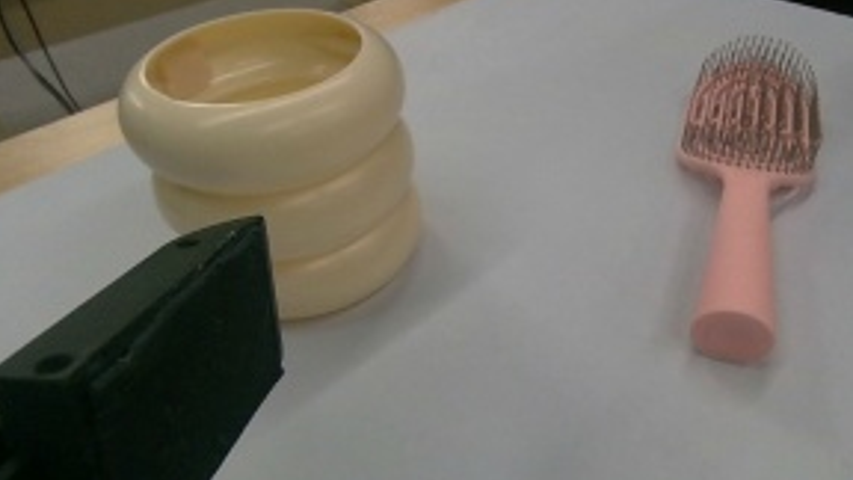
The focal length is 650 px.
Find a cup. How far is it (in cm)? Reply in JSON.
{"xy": [273, 152], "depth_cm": 21.7}
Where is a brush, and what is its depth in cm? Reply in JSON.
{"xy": [747, 191], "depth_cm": 29.9}
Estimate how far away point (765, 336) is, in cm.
23.7
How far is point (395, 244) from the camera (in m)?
0.274
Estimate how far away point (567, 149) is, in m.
0.366
